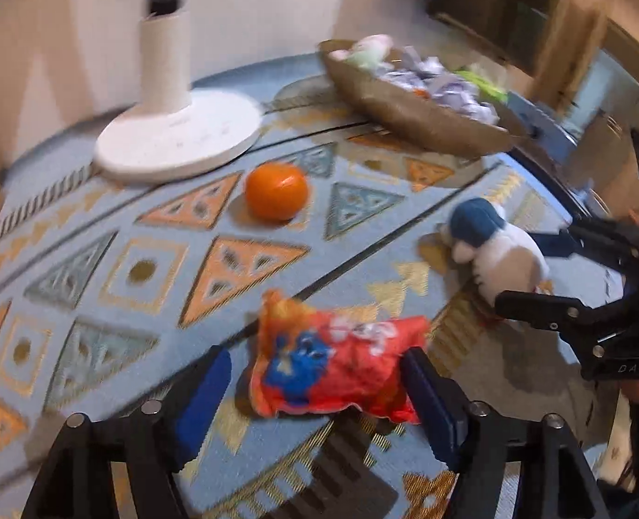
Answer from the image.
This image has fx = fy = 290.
In camera coordinates, pixel (x=485, y=314) has a depth of seven inches.
Along the camera's viewing axis, pixel (x=482, y=254) is seven inches out.
Looking at pixel (x=122, y=387) and pixel (x=402, y=40), what sits nearer the lens is pixel (x=122, y=387).
The estimated depth of pixel (x=236, y=382) from the camera is five inches.
